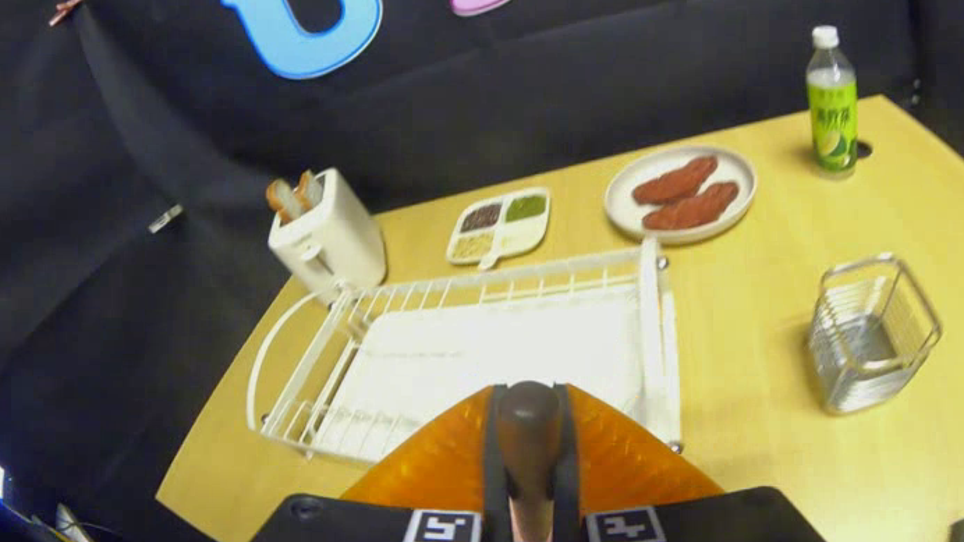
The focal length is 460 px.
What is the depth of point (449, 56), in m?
0.733
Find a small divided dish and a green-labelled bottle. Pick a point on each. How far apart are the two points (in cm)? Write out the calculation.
Small divided dish: at (499, 226), depth: about 67.2 cm
Green-labelled bottle: at (832, 103), depth: about 43.5 cm
Offset in the image plane: about 43.1 cm
Depth offset = 67.2 - 43.5 = 23.7 cm
Total distance = sqrt(offset in the image plane^2 + depth offset^2) = sqrt(43.1^2 + 23.7^2) = 49.2 cm
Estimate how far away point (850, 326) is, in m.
0.302
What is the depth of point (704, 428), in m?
0.303
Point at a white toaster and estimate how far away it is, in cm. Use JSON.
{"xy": [326, 236], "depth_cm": 59.3}
